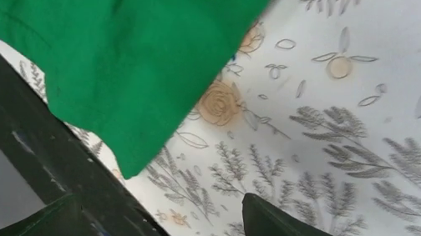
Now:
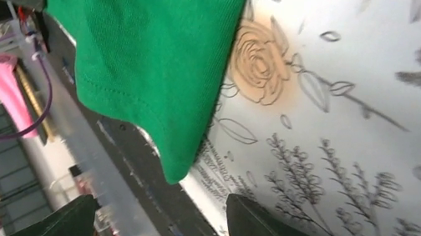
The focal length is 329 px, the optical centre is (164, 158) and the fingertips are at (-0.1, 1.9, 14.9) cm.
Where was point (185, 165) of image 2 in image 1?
[142, 165]
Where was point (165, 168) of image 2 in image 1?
[124, 168]
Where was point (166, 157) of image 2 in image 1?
[127, 159]
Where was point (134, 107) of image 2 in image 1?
[101, 122]
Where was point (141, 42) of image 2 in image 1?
[125, 78]
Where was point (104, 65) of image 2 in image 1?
[92, 88]
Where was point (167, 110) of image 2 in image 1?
[137, 125]
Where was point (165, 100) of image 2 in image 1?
[138, 118]
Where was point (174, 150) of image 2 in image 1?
[135, 153]
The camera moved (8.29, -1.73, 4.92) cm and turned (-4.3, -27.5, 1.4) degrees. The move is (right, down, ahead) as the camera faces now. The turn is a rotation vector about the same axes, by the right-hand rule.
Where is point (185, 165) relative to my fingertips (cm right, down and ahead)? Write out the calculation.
Same point in image 1: (142, 165)
Lens distortion: small
Without the rotation = (142, 165) rotated by (4.3, 27.5, -1.4) degrees = (308, 138)
Disparity in x = 308 - 185 = 123 px
Pixels from centre = 308 - 164 = 144 px
Depth = (focal length · move right - pixels from centre · move ahead) / disparity = (329 · 8.29 - 144 · 4.92) / 123 = (2727.41 - 708.48) / 123 = 2018.93 / 123 = 16.4 cm
Right of the camera = (x - centre x) · depth / focal length = (185 - 164) · 16.4 / 329 = 1.0 cm
Down from the camera = (y - centre y) · depth / focal length = (165 - 158) · 16.4 / 329 = 0.3 cm
From the fingertips = (right, down, depth) - fingertips = (1.0, 0.3, 16.4) - (-0.1, 1.9, 14.9) = (1.1, -1.6, 1.5) cm
Between the fingers? no
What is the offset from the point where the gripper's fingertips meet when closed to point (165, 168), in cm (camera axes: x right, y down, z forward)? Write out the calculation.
Same point in image 1: (124, 168)
Lens distortion: small
Without the rotation = (124, 168) rotated by (4.3, 27.5, -1.4) degrees = (287, 142)
Disparity in x = 287 - 165 = 122 px
Pixels from centre = 287 - 164 = 123 px
Depth = (focal length · move right - pixels from centre · move ahead) / disparity = (329 · 8.29 - 123 · 4.92) / 122 = (2727.41 - 605.16) / 122 = 2122.25 / 122 = 17.4 cm
Right of the camera = (x - centre x) · depth / focal length = (165 - 164) · 17.4 / 329 = 0.1 cm
Down from the camera = (y - centre y) · depth / focal length = (168 - 158) · 17.4 / 329 = 0.5 cm
From the fingertips = (right, down, depth) - fingertips = (0.1, 0.5, 17.4) - (-0.1, 1.9, 14.9) = (0.2, -1.4, 2.5) cm
Between the fingers? no
